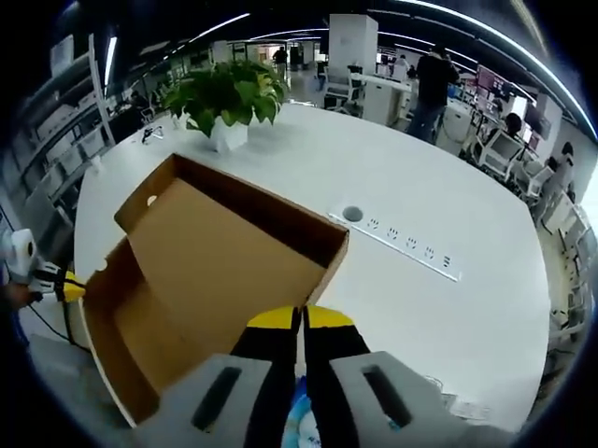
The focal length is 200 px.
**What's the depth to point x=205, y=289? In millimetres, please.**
Roughly 168 millimetres from the viewpoint.

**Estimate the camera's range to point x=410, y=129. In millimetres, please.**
Roughly 2111 millimetres from the viewpoint.

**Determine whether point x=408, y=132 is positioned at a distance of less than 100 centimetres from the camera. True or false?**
False.

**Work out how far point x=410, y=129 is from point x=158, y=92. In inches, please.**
That's roughly 250.3 inches.

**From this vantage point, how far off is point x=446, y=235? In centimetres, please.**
It's about 33.2 centimetres away.

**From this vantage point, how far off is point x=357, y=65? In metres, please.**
Its depth is about 3.601 metres.

